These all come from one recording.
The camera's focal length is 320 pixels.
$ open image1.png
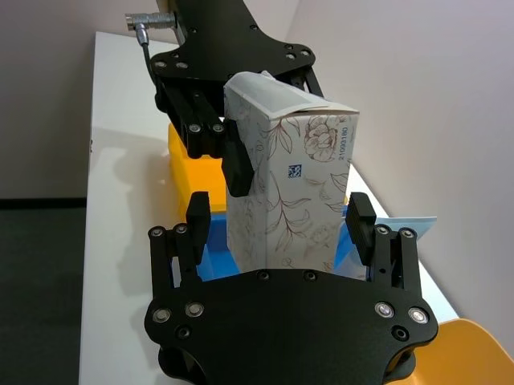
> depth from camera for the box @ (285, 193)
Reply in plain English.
12.8 cm.
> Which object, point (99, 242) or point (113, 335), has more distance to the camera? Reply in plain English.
It's point (99, 242).
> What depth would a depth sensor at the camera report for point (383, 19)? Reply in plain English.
62.2 cm from the camera.
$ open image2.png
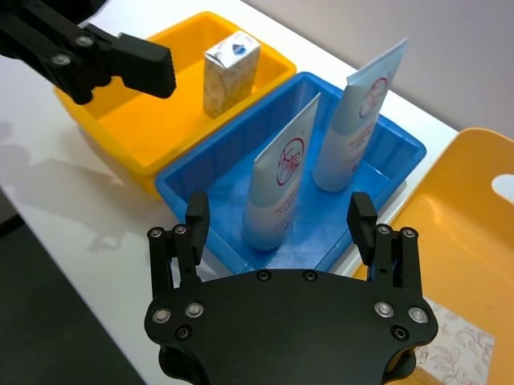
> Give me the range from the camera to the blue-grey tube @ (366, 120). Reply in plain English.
About 28.3 cm.
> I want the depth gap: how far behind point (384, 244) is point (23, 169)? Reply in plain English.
The gap is 22.1 cm.
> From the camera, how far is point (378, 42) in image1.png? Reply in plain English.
That's 63.5 cm.
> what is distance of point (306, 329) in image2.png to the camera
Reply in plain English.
It's 10.6 cm away.
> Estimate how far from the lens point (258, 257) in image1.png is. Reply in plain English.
It's 14.8 cm away.
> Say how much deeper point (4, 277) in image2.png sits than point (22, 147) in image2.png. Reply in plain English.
Something like 57.7 cm.
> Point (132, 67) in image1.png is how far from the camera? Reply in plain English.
It's about 70.9 cm away.
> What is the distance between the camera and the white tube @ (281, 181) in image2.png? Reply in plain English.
The white tube @ (281, 181) in image2.png sits about 24.5 cm away.
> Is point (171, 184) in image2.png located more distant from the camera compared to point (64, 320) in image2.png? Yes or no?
No
